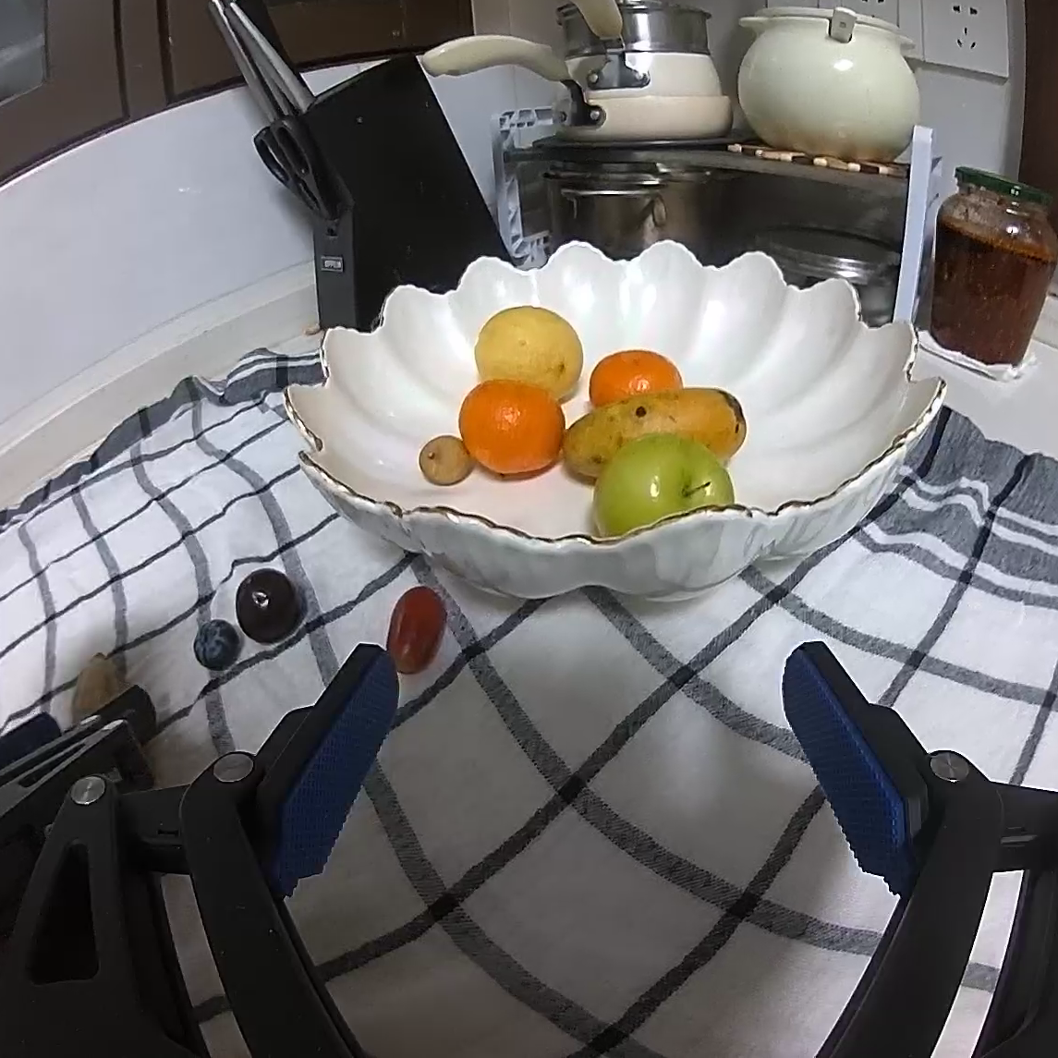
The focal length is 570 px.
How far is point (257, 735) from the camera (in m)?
0.165
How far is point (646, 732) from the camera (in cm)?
16.8
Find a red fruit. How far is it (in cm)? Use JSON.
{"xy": [419, 617], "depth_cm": 19.1}
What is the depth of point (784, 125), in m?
0.372
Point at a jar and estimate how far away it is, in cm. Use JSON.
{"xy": [994, 234], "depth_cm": 30.0}
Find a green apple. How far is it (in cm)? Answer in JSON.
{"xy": [661, 476], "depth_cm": 18.6}
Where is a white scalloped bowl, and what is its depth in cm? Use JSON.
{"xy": [835, 409], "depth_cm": 26.7}
